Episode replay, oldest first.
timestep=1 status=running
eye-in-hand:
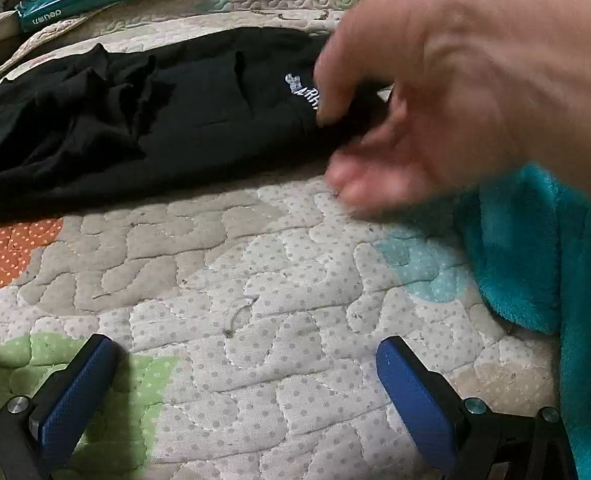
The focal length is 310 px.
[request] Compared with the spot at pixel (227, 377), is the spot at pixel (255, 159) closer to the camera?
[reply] No.
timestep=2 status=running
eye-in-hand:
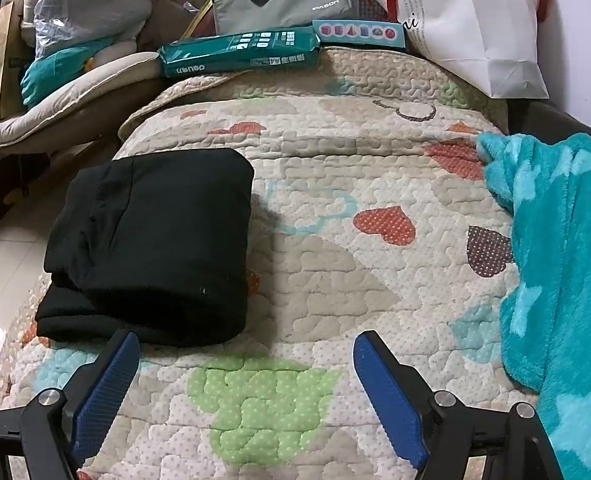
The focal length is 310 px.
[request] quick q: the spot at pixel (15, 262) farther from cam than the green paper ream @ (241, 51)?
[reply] Yes.
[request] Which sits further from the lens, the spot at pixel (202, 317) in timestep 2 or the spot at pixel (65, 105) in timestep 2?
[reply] Farther: the spot at pixel (65, 105) in timestep 2
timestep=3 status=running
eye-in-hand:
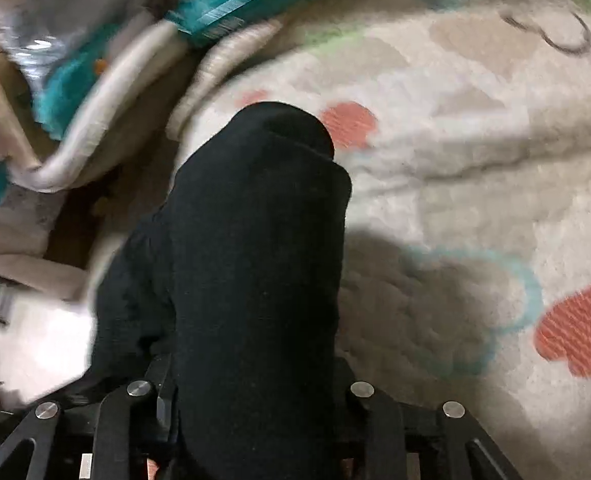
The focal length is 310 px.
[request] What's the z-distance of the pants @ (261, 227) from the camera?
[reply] The depth is 97 millimetres.
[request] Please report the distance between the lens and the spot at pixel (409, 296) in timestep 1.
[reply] The camera is 130 millimetres from the spot at pixel (409, 296) in timestep 1.
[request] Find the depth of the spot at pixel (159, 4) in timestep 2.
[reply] The spot at pixel (159, 4) in timestep 2 sits about 686 millimetres away.
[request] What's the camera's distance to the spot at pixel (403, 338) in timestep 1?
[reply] Maybe 117 millimetres.
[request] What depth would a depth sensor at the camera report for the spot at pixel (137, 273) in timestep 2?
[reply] I'd say 178 millimetres.
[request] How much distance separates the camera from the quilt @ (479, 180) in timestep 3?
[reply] The depth is 195 millimetres.
